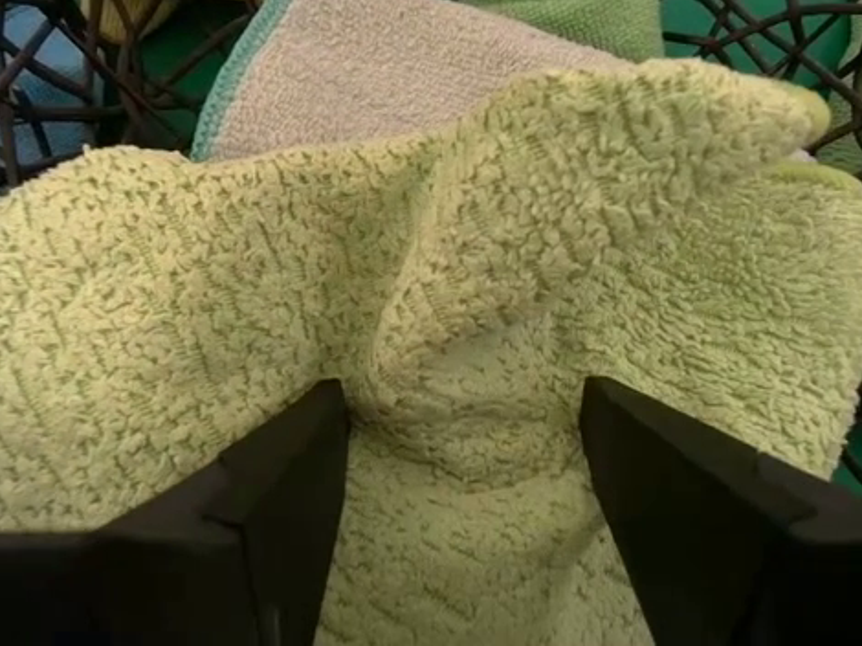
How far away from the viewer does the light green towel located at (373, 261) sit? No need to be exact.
About 105mm
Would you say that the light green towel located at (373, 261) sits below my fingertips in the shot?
No
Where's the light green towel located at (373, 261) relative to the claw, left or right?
Left
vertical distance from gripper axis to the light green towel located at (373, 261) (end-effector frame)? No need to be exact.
Up: 28mm
